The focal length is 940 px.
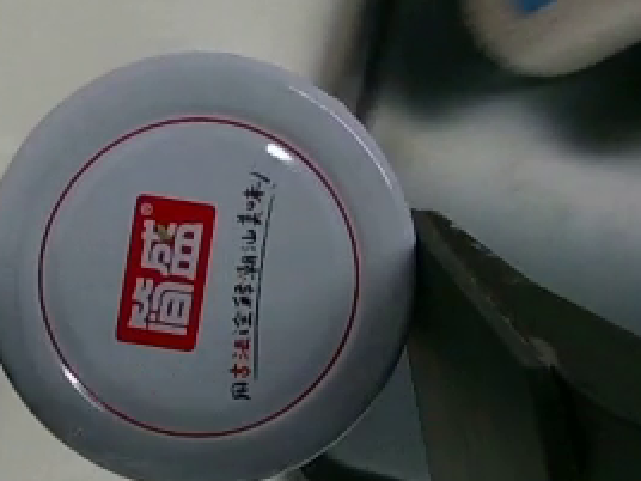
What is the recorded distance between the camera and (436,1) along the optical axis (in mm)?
326

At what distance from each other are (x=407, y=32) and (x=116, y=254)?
219 mm

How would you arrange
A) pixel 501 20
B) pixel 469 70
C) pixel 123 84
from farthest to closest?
pixel 469 70 → pixel 501 20 → pixel 123 84

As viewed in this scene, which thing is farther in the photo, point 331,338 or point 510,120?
point 510,120

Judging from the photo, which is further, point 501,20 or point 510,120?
point 510,120

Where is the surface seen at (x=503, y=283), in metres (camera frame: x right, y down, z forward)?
(0.021, 0.005, 0.113)

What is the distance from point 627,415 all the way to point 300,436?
67 millimetres

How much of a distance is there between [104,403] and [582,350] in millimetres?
65

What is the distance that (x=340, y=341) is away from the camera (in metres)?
0.131

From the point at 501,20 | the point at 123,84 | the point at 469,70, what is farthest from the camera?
the point at 469,70

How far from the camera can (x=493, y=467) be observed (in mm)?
103

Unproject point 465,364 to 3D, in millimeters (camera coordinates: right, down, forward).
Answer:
(17, 14, 113)

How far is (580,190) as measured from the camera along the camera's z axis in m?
0.332

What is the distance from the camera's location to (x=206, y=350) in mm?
129

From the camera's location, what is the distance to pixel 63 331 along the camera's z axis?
12.6 centimetres

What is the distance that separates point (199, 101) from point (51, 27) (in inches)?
7.91

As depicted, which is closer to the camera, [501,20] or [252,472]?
[252,472]

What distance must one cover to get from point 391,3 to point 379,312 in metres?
0.204

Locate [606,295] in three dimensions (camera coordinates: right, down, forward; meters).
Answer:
(0.096, 0.018, 0.331)

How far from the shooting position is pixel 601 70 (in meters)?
0.334

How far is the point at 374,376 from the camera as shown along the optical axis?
134 millimetres

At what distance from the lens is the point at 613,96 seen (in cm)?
33.5
